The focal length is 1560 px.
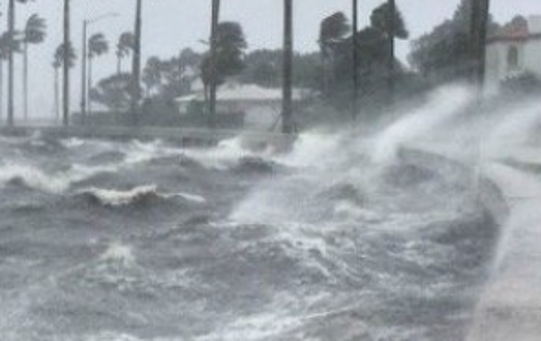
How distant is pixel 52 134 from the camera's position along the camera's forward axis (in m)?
69.9

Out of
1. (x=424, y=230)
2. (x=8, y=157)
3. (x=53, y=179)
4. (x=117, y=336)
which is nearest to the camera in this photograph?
(x=117, y=336)

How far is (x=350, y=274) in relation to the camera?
563 inches

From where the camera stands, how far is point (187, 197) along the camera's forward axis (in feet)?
82.2

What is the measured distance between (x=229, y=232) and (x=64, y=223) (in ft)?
9.77

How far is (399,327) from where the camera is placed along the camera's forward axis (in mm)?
11007

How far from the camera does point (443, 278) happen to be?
1456 centimetres

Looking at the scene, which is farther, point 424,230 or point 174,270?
point 424,230

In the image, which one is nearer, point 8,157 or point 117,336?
point 117,336

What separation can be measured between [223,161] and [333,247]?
869 inches

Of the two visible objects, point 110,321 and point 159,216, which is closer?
point 110,321

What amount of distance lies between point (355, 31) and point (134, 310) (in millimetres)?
39903

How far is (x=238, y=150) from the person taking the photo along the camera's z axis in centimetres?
4458

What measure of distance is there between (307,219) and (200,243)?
172 inches

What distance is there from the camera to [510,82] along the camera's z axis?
5549 cm

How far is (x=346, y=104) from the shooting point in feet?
197

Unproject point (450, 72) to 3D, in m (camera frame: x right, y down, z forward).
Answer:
(6.91, -3.79, 59.72)

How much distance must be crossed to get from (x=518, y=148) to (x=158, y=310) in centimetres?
3209

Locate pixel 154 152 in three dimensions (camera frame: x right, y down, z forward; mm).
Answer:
(-3331, -526, 44878)

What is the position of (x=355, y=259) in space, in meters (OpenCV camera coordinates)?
(0.85, 0.89, 15.53)

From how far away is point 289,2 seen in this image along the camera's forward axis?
54.9 meters

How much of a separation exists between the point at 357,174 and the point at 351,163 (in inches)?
187

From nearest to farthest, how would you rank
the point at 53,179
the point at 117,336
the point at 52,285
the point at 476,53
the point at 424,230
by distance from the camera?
the point at 117,336
the point at 52,285
the point at 424,230
the point at 53,179
the point at 476,53
